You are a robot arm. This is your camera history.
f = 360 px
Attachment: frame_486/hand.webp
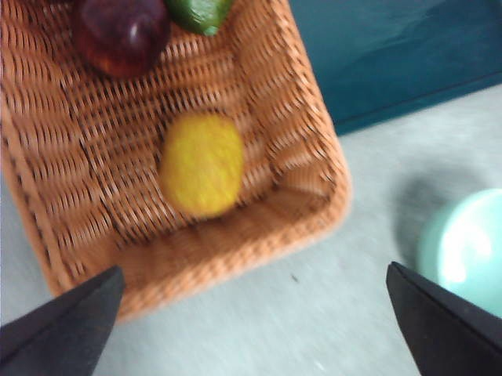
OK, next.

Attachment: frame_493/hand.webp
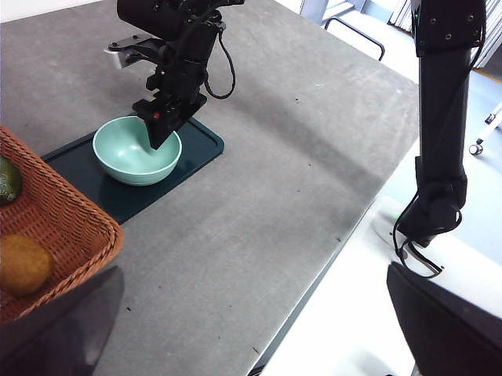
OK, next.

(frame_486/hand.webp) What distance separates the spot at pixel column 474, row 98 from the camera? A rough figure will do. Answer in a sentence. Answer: The spot at pixel column 474, row 98 sits about 35 centimetres away.
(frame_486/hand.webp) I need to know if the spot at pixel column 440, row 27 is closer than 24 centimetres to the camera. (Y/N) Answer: N
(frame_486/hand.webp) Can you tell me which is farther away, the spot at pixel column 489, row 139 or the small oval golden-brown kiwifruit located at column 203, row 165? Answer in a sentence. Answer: The farther one is the spot at pixel column 489, row 139.
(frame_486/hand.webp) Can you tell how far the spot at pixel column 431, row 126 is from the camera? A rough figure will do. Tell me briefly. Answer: Roughly 34 centimetres from the viewpoint.
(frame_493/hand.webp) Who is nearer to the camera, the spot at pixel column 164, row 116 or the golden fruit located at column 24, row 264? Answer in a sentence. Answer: It looks like the golden fruit located at column 24, row 264 is nearer.
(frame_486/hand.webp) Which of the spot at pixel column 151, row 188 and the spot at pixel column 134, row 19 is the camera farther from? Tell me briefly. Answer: Farther: the spot at pixel column 151, row 188
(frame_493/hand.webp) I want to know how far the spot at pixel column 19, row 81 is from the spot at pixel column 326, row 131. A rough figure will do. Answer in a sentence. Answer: The distance is about 58 centimetres.
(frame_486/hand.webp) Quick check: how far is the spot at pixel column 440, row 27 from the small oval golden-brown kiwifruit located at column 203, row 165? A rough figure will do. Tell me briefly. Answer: ~28 centimetres
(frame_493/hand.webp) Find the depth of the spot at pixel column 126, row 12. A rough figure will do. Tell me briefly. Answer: Estimated at 41 centimetres.
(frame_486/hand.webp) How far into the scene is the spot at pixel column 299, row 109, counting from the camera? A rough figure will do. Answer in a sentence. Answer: Its depth is about 25 centimetres.
